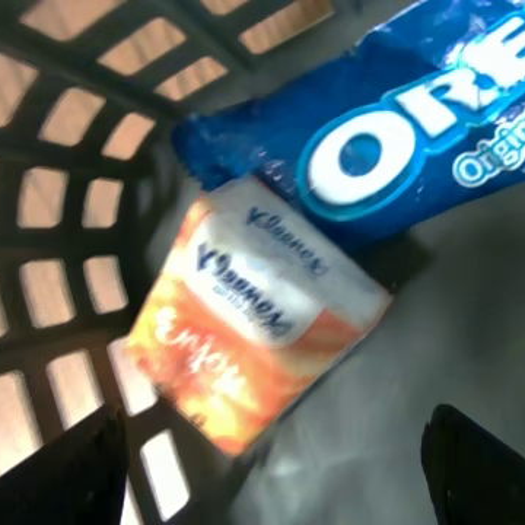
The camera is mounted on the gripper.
Treating the picture as a map oriented with north at the top, which is further south: the small orange packet located at x=261, y=305 or the blue biscuit packet located at x=471, y=88?
The small orange packet

Suppose something hits the small orange packet located at x=261, y=305 on the side opposite the blue biscuit packet located at x=471, y=88. Does the small orange packet located at x=261, y=305 move right or left in the image?
Right

After turning this image a quarter turn counterclockwise, is the blue biscuit packet located at x=471, y=88 above or below the small orange packet located at x=261, y=305?
Above

